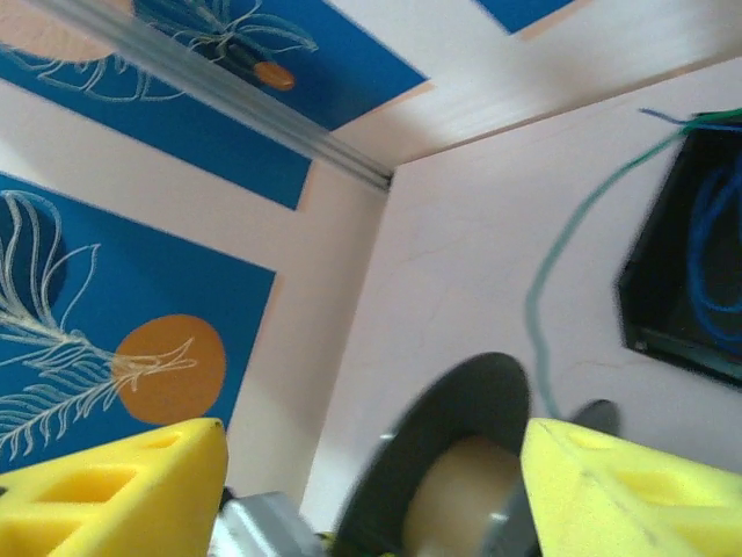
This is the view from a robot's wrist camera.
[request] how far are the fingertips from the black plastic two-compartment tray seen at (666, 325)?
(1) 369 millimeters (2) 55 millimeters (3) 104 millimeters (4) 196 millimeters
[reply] 1
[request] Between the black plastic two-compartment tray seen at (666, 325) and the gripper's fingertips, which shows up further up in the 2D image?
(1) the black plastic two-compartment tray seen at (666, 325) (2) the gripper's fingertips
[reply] 1
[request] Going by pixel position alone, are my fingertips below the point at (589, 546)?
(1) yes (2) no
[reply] 2
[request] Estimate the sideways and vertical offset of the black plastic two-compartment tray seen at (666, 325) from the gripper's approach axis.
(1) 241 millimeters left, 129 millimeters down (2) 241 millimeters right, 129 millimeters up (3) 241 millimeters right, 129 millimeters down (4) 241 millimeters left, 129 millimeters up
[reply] 3
